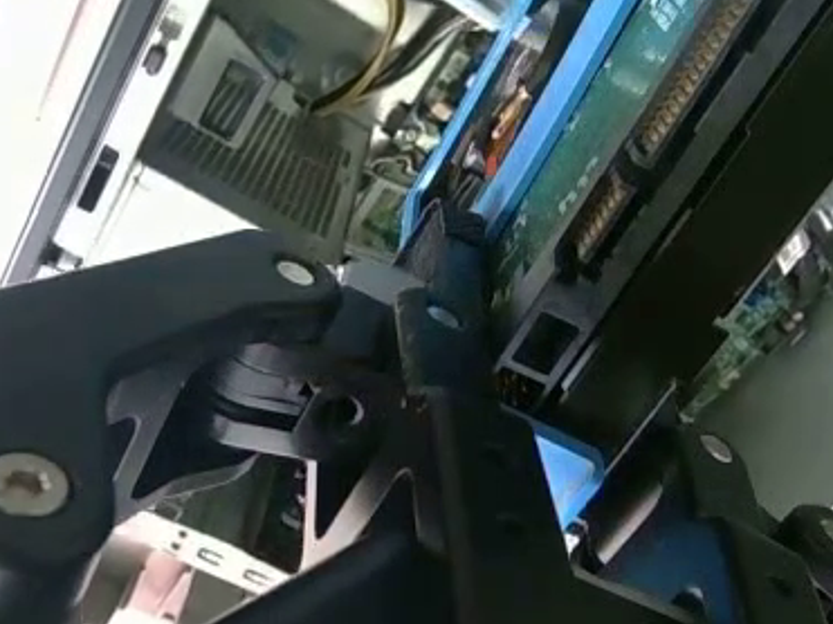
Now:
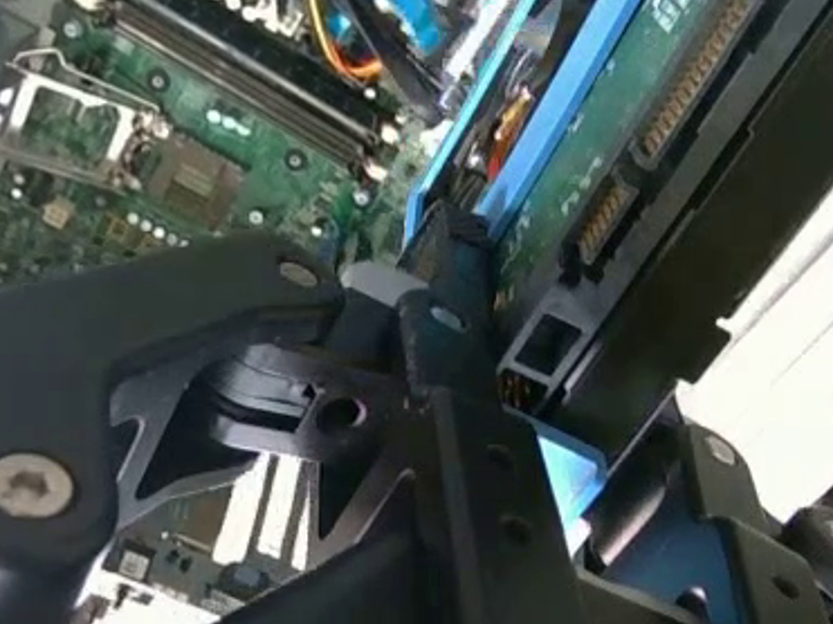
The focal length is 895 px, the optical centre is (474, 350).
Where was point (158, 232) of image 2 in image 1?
hidden
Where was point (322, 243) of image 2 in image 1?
hidden
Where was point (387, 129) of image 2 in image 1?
hidden
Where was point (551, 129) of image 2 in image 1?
moved
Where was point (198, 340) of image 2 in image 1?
on the gripper
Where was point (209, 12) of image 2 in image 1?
hidden
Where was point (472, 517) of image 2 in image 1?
on the gripper
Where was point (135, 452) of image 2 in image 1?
on the gripper
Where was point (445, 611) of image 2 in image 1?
on the gripper
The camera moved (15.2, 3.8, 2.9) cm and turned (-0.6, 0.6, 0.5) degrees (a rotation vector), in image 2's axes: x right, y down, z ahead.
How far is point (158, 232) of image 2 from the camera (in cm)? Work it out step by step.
Same point in image 1: hidden, so can't triangulate
Estimated depth ≈ 46.6 cm
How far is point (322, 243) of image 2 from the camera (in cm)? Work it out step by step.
Same point in image 1: hidden, so can't triangulate
Estimated depth ≈ 47.3 cm
